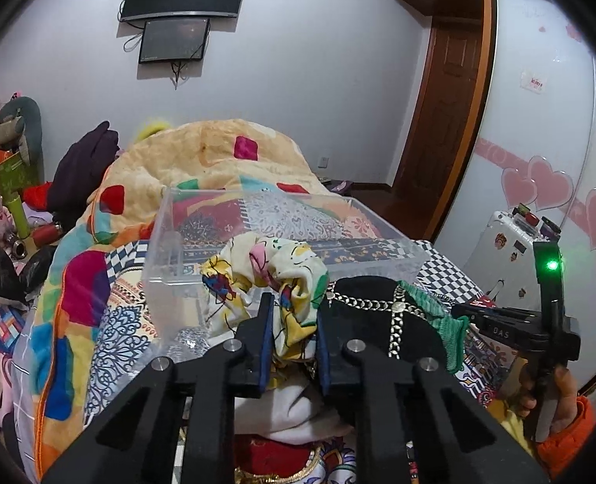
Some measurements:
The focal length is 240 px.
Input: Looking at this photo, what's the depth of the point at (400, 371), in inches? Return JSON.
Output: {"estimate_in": 2.6}
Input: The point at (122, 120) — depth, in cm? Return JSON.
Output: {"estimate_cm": 105.4}
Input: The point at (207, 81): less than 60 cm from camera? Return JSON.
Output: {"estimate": false}
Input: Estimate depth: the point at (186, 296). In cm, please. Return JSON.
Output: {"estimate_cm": 13.6}
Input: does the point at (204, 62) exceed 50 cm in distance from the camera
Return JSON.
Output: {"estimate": true}
